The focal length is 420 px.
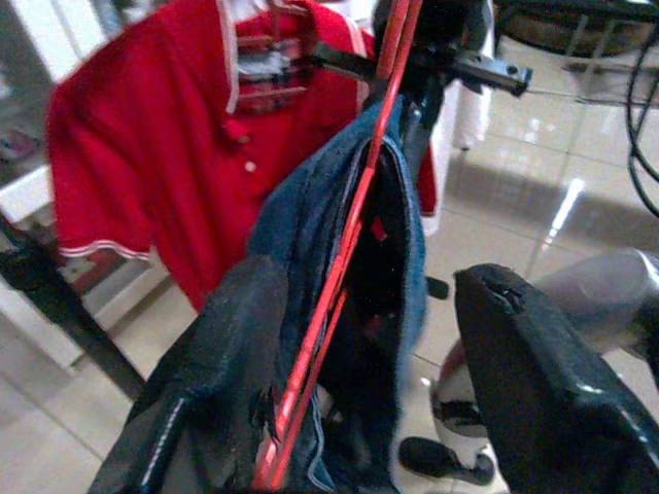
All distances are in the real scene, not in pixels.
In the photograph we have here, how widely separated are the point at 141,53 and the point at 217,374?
0.42m

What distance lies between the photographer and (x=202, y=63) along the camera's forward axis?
1.298 ft

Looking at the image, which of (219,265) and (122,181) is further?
(219,265)

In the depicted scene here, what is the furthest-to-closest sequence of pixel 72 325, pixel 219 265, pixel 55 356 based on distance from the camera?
pixel 55 356
pixel 219 265
pixel 72 325

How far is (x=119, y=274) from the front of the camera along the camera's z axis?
104.2 centimetres

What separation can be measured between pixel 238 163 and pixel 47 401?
2.699 ft

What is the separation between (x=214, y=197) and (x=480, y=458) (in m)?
0.68

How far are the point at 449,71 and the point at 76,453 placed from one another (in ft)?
3.37

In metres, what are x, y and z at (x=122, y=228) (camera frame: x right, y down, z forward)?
(-0.252, -0.022, 0.487)

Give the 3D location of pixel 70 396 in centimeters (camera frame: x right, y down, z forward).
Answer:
(-60.0, 34.0, 93.0)

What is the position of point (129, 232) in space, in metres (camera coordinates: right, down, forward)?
(-0.246, -0.019, 0.493)

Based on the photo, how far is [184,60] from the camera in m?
0.39

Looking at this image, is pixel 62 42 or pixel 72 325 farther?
pixel 62 42

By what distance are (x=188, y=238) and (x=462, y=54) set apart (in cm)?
40.8

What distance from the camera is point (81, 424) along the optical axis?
89.6cm

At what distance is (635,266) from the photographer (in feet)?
1.15

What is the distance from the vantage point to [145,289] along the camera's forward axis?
1056 mm

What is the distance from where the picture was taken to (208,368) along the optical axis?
6.2cm

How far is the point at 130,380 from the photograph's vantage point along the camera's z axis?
42.5 cm

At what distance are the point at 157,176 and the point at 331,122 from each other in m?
0.21

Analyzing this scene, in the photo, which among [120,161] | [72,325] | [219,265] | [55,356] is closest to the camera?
[72,325]

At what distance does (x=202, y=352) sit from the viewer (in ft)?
0.21
